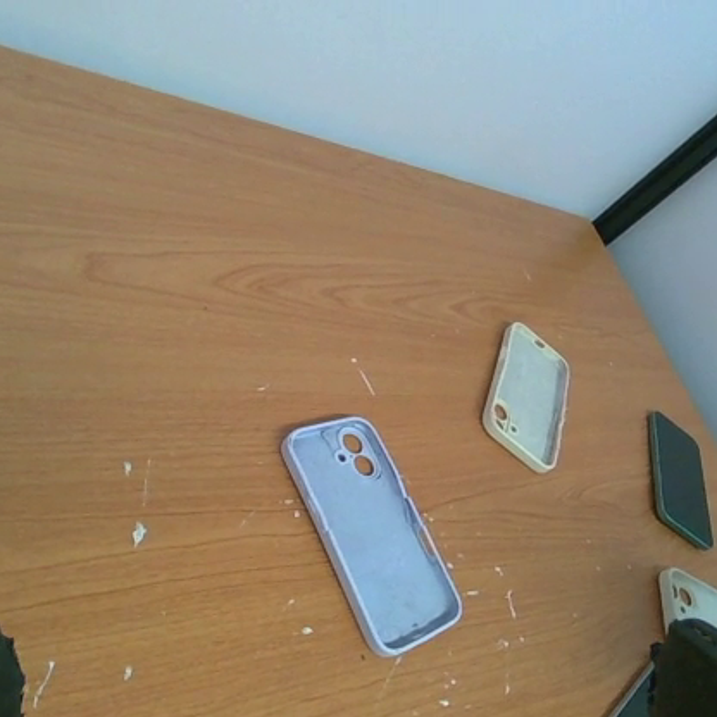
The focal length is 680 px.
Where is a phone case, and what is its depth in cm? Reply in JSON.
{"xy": [402, 593], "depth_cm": 42.4}
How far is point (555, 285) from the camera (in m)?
0.749
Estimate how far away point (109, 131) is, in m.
0.497
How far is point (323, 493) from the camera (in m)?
0.431
